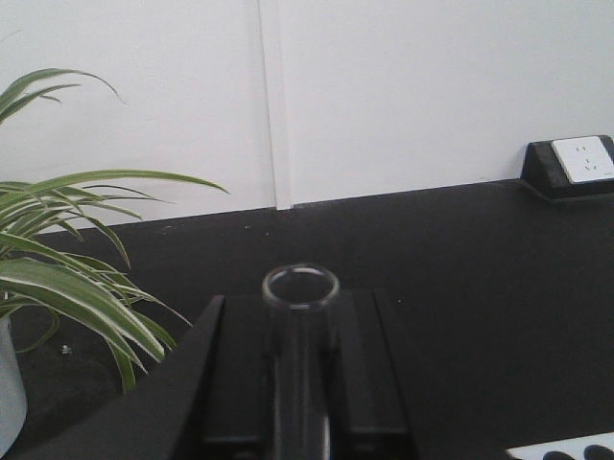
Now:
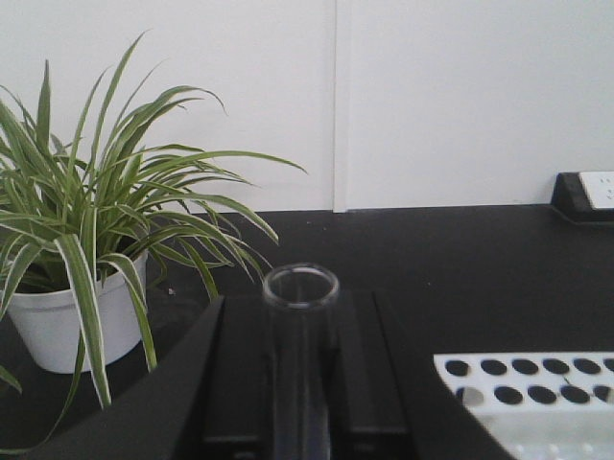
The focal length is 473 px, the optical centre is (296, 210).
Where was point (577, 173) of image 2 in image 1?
[549, 142]
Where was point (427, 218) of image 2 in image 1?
[386, 209]
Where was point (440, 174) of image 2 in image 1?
[397, 155]
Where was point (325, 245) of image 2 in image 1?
[268, 258]
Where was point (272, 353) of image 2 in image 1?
on the gripper
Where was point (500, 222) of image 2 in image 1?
[469, 207]
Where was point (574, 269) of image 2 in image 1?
[563, 263]
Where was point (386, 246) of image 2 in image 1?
[341, 252]
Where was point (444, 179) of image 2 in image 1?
[402, 160]
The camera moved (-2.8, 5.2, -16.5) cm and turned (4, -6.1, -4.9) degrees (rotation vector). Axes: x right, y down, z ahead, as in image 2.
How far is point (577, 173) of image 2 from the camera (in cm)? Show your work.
Match in image 1: (549, 142)
Lens distortion: small
Without the rotation = (549, 142) rotated by (-4, 6.1, 4.9) degrees = (620, 197)
Disparity in x = 620 − 577 = 43 px
Pixels from centre = 620 − 296 = 324 px
Depth = (focal length × move right − pixels from centre × move ahead) ÷ disparity = (473 × (-2.8) − 324 × (-16.5)) ÷ 43 = (-1324.4 − (-5346)) ÷ 43 = 4021.6 ÷ 43 = 93.5 cm
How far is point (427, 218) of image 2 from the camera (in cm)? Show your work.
Match in image 1: (386, 209)
Lens distortion: small
Without the rotation = (386, 209) rotated by (-4, 6.1, 4.9) degrees = (438, 253)
Disparity in y = 253 − 218 = 35 px
Pixels from centre = 253 − 210 = 43 px
Depth = (focal length × move down − pixels from centre × move ahead) ÷ disparity = (473 × 5.2 − 43 × (-16.5)) ÷ 35 = (2459.6 − (-709.5)) ÷ 35 = 3169.1 ÷ 35 = 90.5 cm
